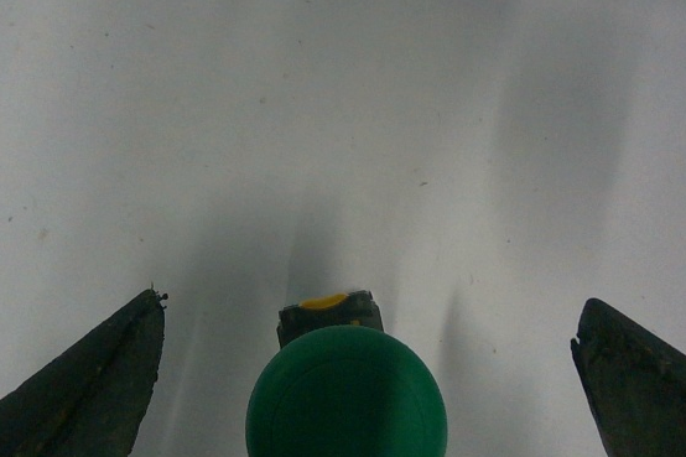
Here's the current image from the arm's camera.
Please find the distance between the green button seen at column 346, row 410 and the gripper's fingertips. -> 2.1 cm
